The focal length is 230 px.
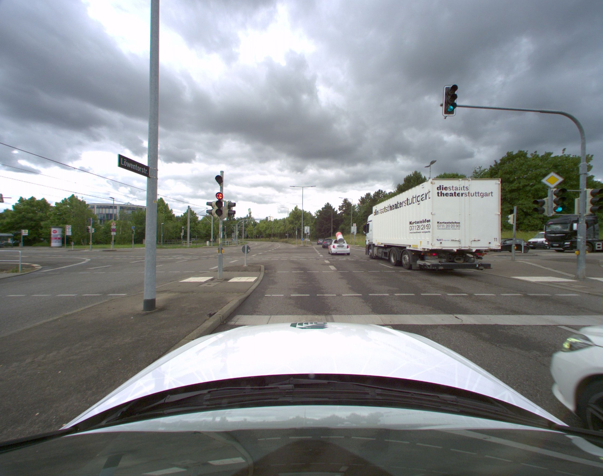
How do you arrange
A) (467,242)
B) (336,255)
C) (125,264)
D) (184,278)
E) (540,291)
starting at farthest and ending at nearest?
(336,255)
(125,264)
(184,278)
(467,242)
(540,291)

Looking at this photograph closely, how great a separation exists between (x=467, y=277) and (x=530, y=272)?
3331 millimetres

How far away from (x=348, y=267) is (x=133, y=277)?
30.8 feet

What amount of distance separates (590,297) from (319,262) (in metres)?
10.2

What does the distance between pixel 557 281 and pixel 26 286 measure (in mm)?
17534

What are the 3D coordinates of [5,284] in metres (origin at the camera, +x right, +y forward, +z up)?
(-10.62, 7.97, -1.65)

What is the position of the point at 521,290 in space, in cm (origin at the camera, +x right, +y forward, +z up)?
(599, 628, -149)

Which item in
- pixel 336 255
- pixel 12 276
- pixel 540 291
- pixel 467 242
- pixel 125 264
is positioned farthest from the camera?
pixel 336 255

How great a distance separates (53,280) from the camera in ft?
27.7

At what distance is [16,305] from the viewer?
5.31 m

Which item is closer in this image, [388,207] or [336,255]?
[388,207]

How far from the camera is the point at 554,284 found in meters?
7.02

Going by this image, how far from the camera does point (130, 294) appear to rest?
239 inches

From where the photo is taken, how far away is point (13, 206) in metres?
50.5

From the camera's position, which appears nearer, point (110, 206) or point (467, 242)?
point (467, 242)

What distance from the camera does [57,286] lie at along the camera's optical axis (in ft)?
24.4

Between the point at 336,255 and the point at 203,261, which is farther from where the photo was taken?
the point at 336,255

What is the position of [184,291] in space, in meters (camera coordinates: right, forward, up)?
(-3.45, 6.44, -1.53)

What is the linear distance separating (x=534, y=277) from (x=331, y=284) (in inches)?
292

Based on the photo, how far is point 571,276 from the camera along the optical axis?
8222 millimetres

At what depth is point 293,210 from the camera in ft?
207

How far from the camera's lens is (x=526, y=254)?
18.1m

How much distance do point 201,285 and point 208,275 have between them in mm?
2091
